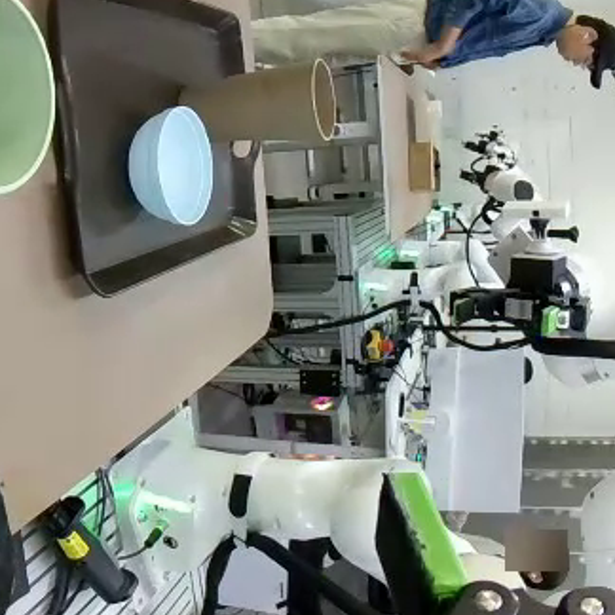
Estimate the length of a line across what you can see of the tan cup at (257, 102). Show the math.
Real size ≈ 7.7 cm
Edges: (252, 72), (264, 143)
Size in the image = √((264 - 252)² + (143 - 72)²) = 72 px
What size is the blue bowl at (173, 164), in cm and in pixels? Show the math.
Real size ≈ 10.5 cm
Edges: (170, 109), (170, 223)
Size in the image = 223 - 109 = 114 px
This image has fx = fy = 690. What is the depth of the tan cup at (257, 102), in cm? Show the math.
Distance = focal length · real size / size in the image = 690 · 7.7 / 72 = 73.8 cm
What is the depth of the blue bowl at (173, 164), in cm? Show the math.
Distance = focal length · real size / size in the image = 690 · 10.5 / 114 = 63.6 cm
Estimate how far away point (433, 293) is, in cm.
232.0
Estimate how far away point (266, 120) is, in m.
0.69
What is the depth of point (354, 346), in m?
2.33
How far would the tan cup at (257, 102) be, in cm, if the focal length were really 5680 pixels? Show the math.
Distance = focal length · real size / size in the image = 5680 · 7.7 / 72 = 607.4 cm
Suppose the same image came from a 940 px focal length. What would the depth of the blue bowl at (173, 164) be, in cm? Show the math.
Distance = focal length · real size / size in the image = 940 · 10.5 / 114 = 86.6 cm
